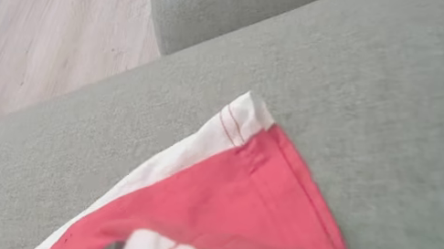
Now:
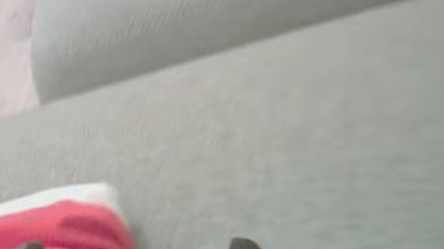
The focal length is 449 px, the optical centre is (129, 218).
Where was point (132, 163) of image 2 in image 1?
[274, 118]
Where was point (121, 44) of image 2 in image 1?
out of view
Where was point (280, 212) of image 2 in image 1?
out of view
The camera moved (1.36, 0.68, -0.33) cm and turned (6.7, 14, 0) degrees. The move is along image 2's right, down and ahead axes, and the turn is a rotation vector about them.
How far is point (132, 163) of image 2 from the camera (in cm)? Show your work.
In image 1: (274, 118)
Lens distortion: small
Corrected for the turn = (274, 118) rotated by (-6.7, -14, 0) degrees = (158, 175)
Shift in x = 158 - 132 = 26 px
Pixels from centre = 158 - 129 = 29 px
Depth = (focal length * move right - pixels from centre * move ahead) / shift = (449 * 1.36 - 29 * (-0.33)) / 26 = (610.64 - (-9.57)) / 26 = 620.21 / 26 = 23.9 cm
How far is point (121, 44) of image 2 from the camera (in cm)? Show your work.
In image 1: out of view, so can't triangulate
Depth by eye ≈ 41.5 cm
